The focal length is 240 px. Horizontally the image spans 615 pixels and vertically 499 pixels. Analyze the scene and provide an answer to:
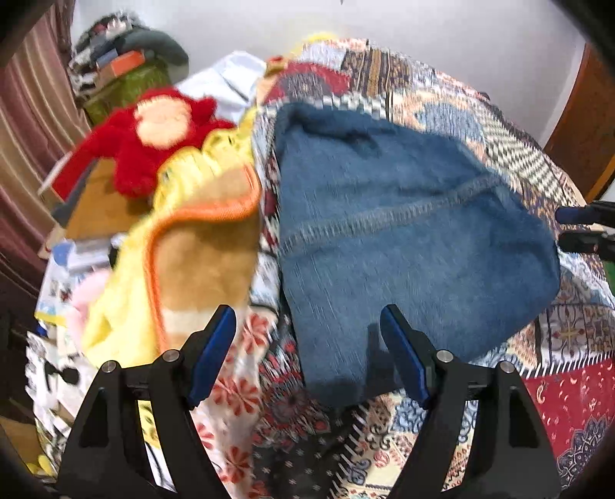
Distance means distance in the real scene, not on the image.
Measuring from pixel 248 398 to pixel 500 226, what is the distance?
0.25m

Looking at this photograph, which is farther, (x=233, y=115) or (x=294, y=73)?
(x=233, y=115)

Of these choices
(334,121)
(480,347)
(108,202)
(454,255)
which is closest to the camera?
(480,347)

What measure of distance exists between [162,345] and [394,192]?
0.794ft

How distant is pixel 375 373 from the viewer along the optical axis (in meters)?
0.12

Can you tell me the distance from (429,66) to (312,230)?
2.795 feet

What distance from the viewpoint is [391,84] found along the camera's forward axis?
45.5 centimetres

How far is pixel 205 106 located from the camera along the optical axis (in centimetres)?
41.6

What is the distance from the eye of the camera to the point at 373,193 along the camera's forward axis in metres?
0.20

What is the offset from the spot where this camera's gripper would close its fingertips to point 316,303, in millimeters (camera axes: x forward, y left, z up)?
(25, -6, -3)

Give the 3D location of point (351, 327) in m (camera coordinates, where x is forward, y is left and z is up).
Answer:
(0.140, -0.027, -0.051)

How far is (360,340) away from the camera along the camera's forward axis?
0.14m

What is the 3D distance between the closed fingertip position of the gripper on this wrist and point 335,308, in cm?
2.7

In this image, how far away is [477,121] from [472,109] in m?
0.06

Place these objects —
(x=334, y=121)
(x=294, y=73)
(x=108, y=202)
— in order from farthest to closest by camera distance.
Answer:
(x=294, y=73) > (x=108, y=202) > (x=334, y=121)

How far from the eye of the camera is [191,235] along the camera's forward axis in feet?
0.54

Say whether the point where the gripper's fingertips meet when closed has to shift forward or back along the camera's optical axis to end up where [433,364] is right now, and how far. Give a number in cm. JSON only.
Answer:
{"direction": "back", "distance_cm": 6.4}

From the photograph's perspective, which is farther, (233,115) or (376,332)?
(233,115)

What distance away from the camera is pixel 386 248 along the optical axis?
168 mm

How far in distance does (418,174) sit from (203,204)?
19.9cm

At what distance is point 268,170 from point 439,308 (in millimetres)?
208

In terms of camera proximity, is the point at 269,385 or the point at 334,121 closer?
the point at 269,385

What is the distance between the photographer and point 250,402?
15.7 centimetres

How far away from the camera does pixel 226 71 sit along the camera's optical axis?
625 millimetres

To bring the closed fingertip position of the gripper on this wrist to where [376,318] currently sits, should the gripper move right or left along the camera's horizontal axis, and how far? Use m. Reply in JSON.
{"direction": "right", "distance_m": 0.043}

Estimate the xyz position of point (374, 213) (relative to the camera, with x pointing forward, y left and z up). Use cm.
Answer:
(18.7, -5.4, 2.7)

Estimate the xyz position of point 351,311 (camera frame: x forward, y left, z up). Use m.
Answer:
(0.145, -0.028, -0.041)
